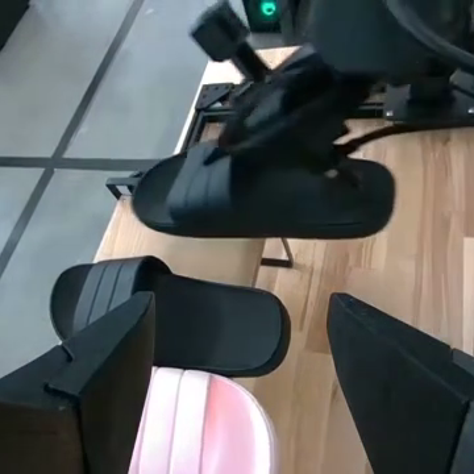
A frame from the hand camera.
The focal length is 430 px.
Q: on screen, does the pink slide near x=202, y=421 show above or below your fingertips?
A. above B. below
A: B
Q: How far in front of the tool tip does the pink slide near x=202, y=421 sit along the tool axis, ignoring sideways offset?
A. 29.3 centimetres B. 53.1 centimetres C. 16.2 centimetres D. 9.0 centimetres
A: C
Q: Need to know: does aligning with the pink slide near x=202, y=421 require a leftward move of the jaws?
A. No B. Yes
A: B
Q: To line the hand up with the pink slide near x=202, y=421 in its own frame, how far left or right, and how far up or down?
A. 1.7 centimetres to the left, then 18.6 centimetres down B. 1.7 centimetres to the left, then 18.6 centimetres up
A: A
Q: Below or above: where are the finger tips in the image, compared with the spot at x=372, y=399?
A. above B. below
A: A
